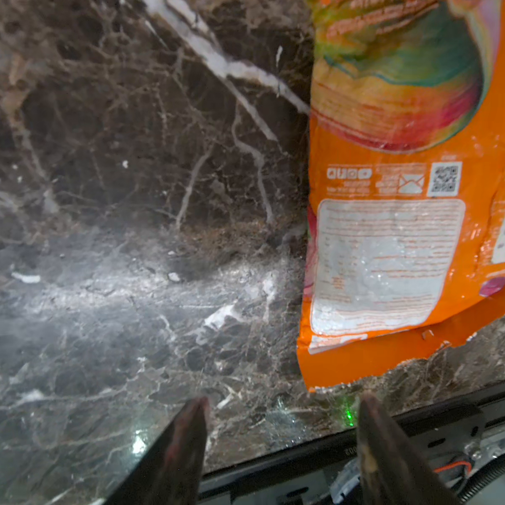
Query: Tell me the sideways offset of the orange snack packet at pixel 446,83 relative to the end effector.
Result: Right 5.8 centimeters.
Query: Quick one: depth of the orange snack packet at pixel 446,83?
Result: Around 9.7 centimeters.
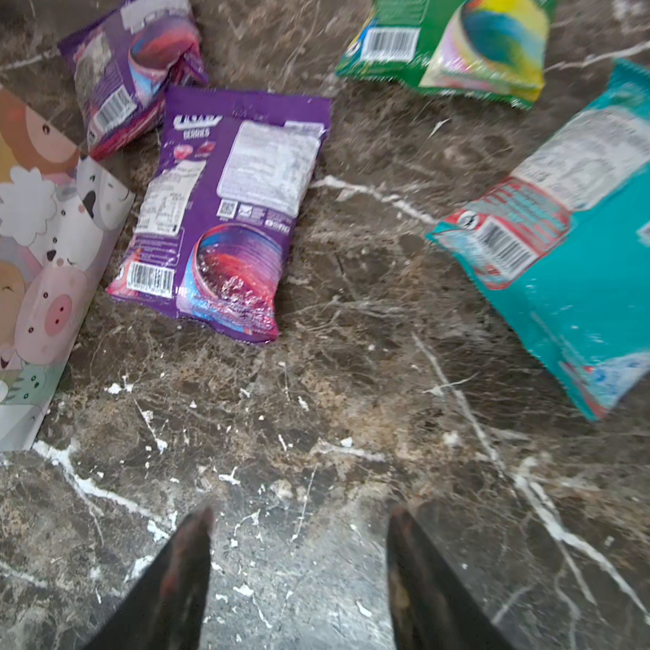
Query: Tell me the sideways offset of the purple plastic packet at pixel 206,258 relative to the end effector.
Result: Left 5.8 centimeters.
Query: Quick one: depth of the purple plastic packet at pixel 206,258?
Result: Around 24.2 centimeters.
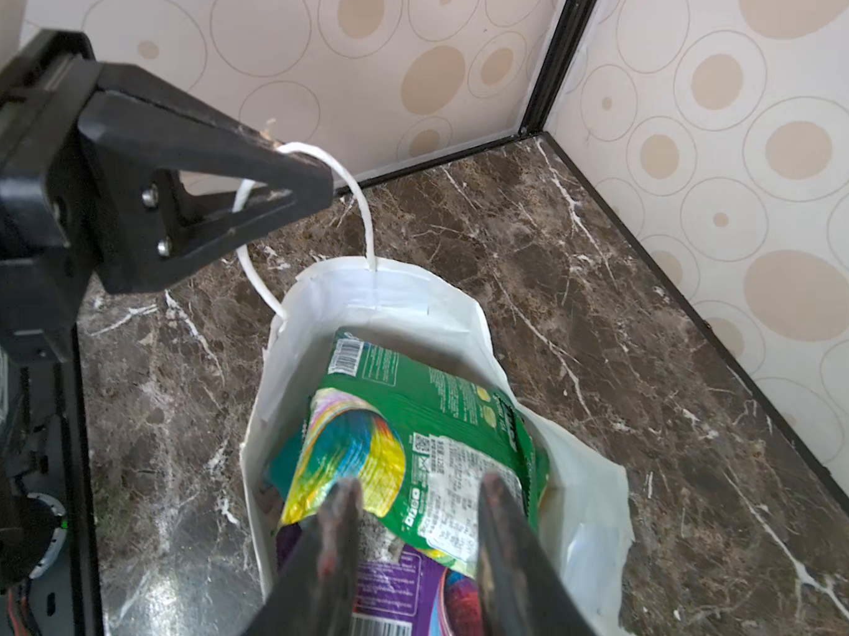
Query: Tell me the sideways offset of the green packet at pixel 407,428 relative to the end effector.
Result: Left 0.3 centimeters.
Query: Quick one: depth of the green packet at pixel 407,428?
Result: Around 23.6 centimeters.
